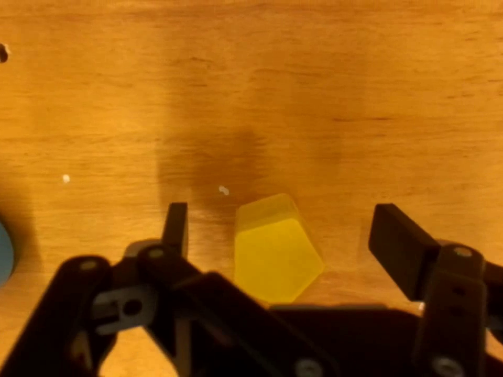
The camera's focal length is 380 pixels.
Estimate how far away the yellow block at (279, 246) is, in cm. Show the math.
Actual size ≈ 3.0 cm
Edges: (233, 269), (306, 234)
Size in the image = √((306 − 233)² + (269 − 234)²) = 81 px
Depth = focal length × actual size / size in the image = 380 × 3.0 / 81 = 14.1 cm
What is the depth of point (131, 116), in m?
0.18
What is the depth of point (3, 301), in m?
0.21
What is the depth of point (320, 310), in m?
0.10
